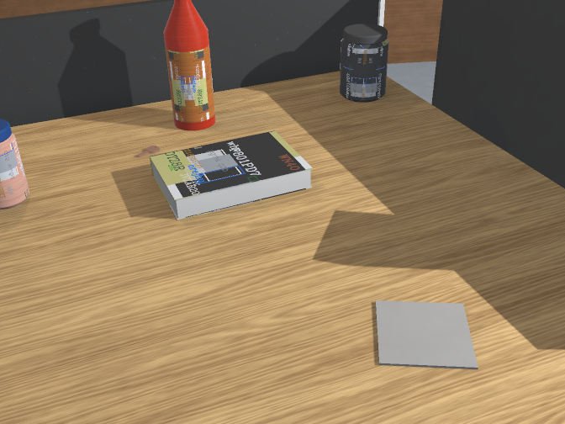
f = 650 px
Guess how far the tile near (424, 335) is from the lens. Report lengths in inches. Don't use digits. twenty-six inches
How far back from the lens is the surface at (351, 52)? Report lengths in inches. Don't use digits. forty-four inches
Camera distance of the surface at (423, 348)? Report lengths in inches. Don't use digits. twenty-five inches
